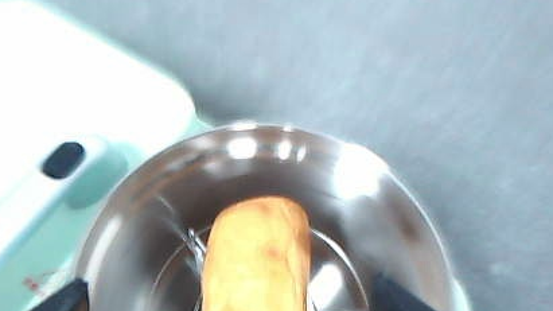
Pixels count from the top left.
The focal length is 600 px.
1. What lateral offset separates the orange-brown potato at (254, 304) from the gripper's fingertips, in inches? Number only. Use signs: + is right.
+0.4
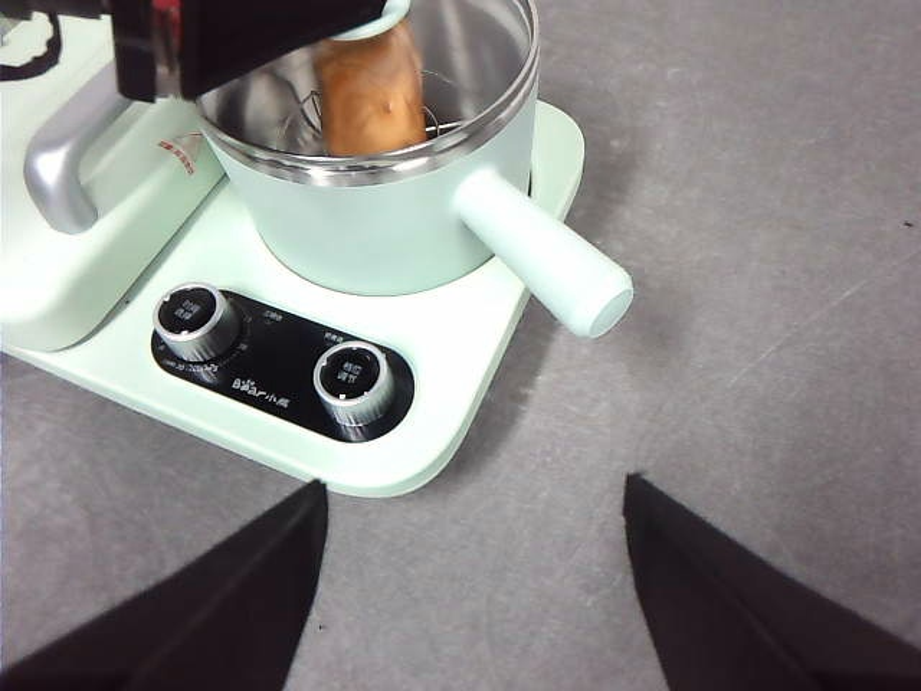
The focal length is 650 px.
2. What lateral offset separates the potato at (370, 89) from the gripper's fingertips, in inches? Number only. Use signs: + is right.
-1.7
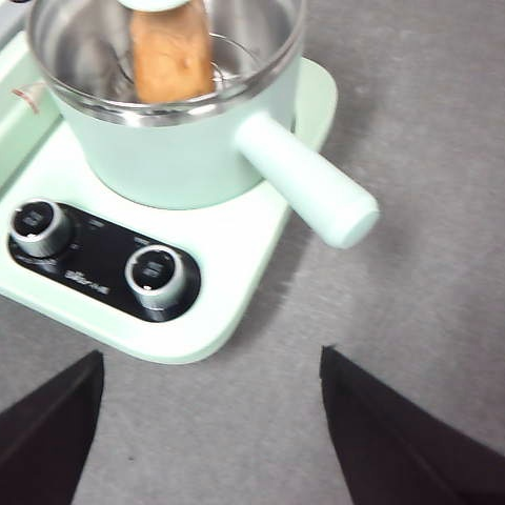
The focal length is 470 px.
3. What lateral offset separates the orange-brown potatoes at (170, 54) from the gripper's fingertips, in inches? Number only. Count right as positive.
-0.9
